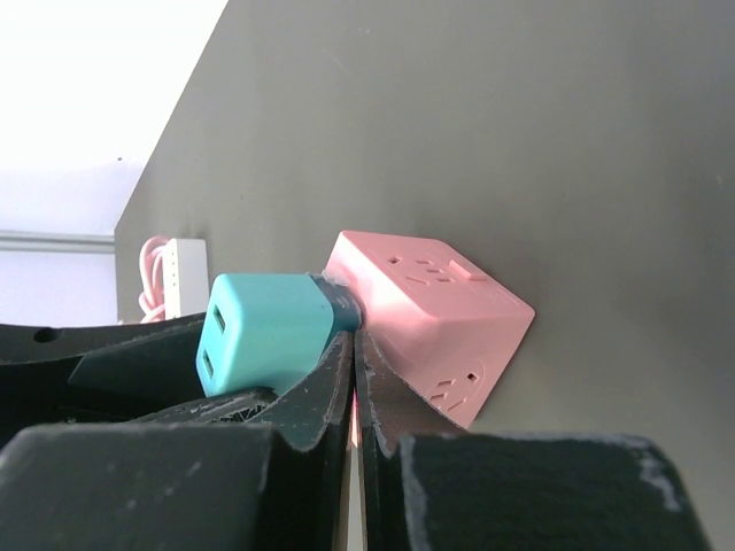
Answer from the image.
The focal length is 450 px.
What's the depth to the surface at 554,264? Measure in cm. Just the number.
16.4
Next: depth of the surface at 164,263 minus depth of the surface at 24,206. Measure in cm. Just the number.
-28.3
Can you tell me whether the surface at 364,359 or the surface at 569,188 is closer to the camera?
surface at 364,359
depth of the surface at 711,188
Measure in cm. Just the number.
12.7
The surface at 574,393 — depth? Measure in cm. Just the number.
15.7
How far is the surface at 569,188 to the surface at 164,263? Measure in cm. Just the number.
41.6
